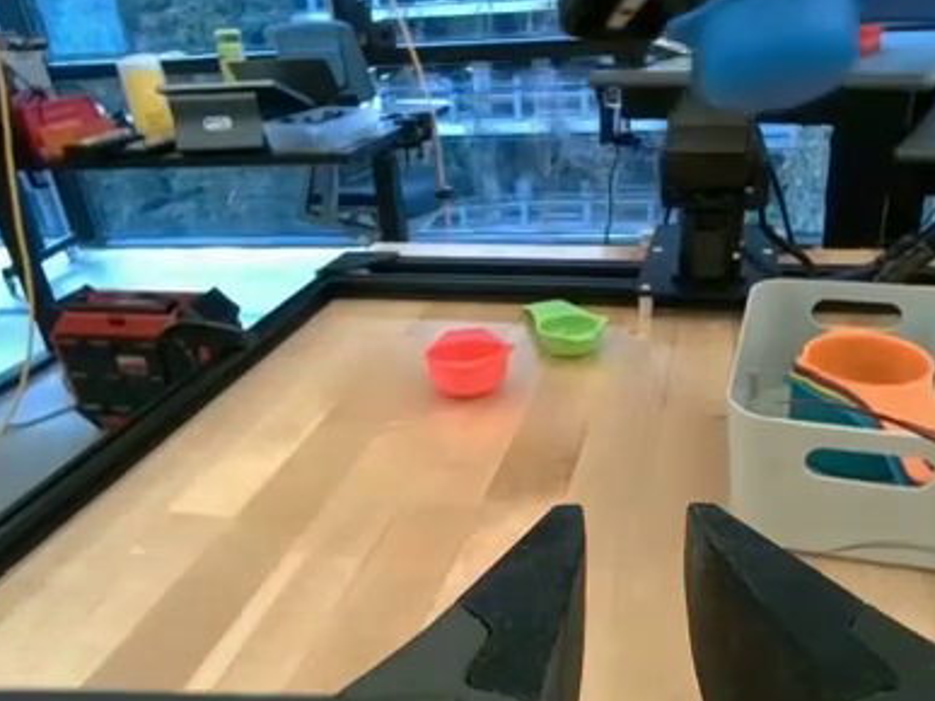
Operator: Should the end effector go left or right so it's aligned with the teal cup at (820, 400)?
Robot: right
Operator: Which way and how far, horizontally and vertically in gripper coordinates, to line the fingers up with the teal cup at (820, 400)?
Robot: right by 13.6 cm, then down by 9.7 cm
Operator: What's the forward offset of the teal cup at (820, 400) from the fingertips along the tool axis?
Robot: 31.8 cm
